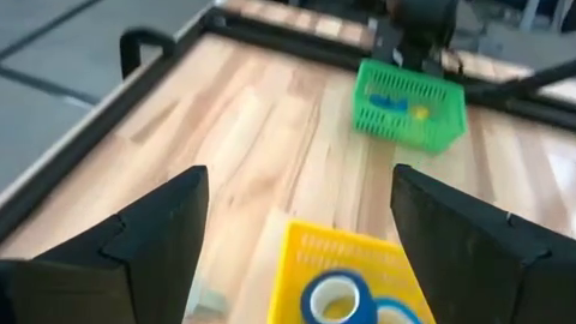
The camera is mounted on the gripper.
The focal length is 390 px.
how far is the orange basket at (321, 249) off the gripper centerline, left or right?
Answer:
right: 1.6 inches
In the wrist-mounted camera's picture, how far above or below the tool's aim does the orange basket appear?
Answer:
down: 7.5 inches
4 inches forward along the gripper axis — would that still leave it short of the orange basket? Yes or no?
Answer:
yes
